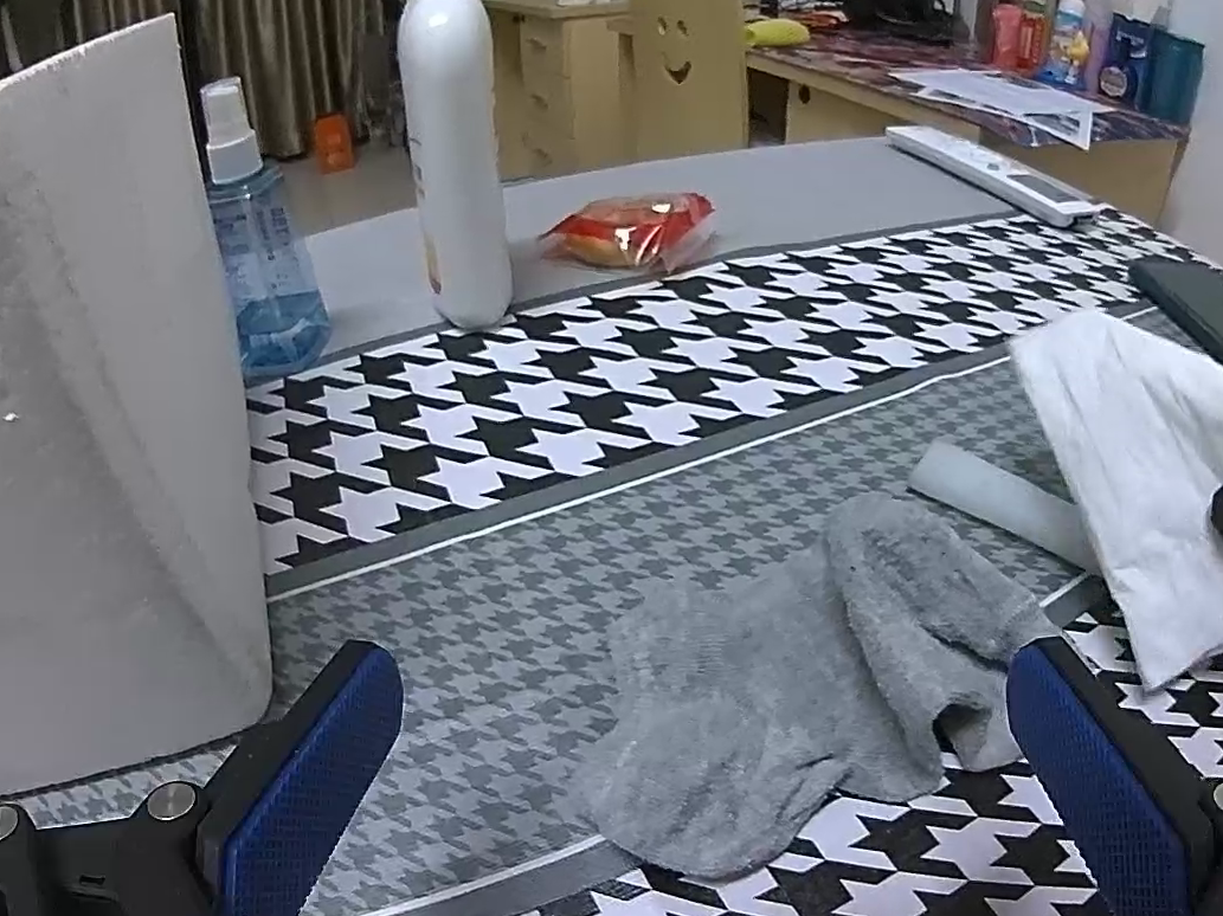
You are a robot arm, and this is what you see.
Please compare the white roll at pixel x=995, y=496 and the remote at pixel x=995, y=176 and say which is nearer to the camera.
The white roll.
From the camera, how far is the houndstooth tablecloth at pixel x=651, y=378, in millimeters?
Approximately 283 millimeters.
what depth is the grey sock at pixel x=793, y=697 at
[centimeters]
Approximately 16.5 centimeters.
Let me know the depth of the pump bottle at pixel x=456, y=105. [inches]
Approximately 9.8 inches.
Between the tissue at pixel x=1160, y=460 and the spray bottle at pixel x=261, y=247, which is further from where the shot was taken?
The spray bottle.
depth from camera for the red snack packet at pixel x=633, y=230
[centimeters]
Approximately 34.5 centimeters.
